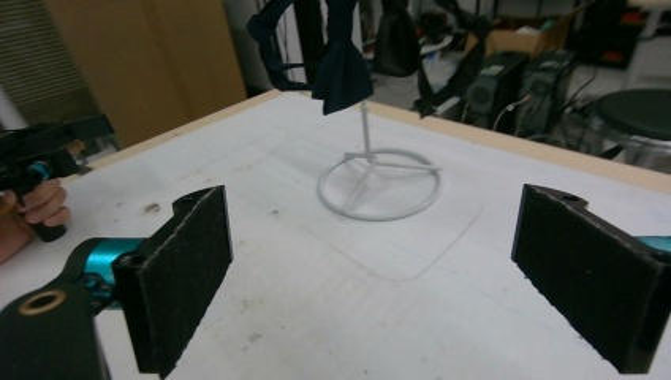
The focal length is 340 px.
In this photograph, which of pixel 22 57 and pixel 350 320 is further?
pixel 22 57

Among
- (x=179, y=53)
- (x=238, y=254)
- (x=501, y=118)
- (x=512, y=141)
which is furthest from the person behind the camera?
(x=179, y=53)

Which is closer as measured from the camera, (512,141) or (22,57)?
(512,141)

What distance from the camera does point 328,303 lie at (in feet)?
0.864

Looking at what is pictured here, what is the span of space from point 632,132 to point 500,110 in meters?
0.738

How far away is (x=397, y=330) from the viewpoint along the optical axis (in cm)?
23.7

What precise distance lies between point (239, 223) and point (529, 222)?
30.9 centimetres

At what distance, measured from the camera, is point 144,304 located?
0.203 feet

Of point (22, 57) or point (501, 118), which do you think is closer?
point (501, 118)

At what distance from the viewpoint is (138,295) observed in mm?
62

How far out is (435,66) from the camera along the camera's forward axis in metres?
2.604

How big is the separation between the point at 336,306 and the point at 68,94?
2597mm

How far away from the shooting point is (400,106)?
219.1cm

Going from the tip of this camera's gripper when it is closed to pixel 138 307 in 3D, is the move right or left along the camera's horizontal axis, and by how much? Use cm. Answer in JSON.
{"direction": "left", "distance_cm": 4.5}

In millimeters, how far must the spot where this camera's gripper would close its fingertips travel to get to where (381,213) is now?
233

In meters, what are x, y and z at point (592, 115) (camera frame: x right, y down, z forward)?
(0.708, -0.208, 0.937)

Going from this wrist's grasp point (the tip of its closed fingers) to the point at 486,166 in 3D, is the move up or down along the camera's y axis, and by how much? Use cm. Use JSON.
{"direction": "up", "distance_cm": 3.4}

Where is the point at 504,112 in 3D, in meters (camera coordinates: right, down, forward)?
(0.743, -0.346, 1.504)

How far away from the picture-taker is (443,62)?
2.674 m

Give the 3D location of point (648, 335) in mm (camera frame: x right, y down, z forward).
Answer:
(56, 26, 61)

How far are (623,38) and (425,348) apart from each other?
8.607 feet

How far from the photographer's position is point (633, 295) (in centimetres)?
6.2

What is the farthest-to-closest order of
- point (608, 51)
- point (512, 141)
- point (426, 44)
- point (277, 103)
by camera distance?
point (426, 44)
point (608, 51)
point (277, 103)
point (512, 141)

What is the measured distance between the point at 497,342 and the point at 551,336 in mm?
34

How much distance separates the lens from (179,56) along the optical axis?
1.820m

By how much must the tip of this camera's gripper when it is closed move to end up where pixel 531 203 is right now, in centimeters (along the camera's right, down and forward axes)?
(4.3, -0.5, -2.1)

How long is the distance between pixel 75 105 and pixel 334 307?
8.540 ft
